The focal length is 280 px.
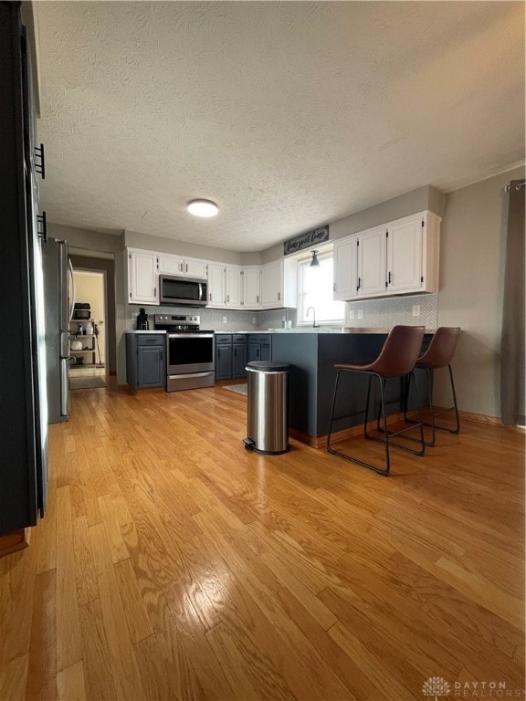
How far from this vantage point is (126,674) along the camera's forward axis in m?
0.72

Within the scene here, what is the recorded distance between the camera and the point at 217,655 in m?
0.77

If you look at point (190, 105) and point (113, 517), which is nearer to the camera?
point (113, 517)

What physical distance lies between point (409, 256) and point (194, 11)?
2.76m

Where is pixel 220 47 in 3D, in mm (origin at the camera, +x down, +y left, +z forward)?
(-1681, 236, 1542)

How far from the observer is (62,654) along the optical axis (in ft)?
2.52

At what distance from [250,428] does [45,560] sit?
4.46 ft

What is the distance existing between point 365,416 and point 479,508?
104 cm

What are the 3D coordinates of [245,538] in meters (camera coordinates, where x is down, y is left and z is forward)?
(0.83, 0.08, 1.22)

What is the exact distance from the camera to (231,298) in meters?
5.46

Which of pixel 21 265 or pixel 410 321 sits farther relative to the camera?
pixel 410 321

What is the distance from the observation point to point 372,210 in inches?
140

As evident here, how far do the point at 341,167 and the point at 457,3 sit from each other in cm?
136

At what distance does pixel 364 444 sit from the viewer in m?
2.28

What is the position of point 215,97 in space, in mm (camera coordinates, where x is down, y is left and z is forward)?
(-1701, 316, 1864)

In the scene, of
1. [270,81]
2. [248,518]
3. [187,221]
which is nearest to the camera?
[248,518]

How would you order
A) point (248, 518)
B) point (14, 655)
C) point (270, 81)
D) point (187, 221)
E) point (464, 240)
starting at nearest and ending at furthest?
point (14, 655)
point (248, 518)
point (270, 81)
point (464, 240)
point (187, 221)

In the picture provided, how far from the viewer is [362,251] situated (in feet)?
11.9

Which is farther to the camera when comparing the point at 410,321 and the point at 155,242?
the point at 155,242

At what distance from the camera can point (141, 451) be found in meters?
2.13

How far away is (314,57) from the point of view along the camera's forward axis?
1595mm

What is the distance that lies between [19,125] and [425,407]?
3.82 m

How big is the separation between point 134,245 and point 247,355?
8.69 ft
